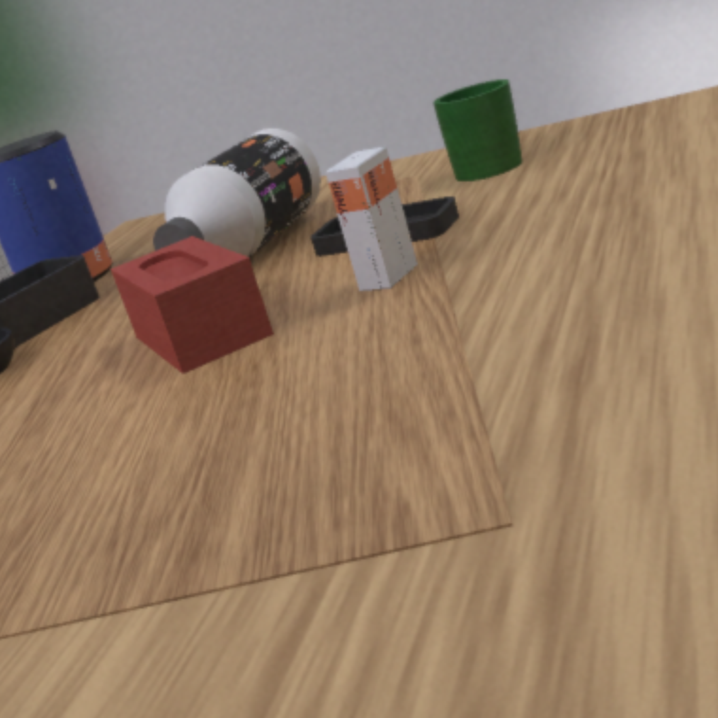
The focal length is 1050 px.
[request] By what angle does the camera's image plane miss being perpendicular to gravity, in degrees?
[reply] 69
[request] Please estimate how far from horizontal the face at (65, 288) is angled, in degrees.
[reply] 90
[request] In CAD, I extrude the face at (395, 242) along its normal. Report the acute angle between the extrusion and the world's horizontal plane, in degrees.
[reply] 0
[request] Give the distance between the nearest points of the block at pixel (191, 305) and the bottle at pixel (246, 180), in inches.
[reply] 1.0
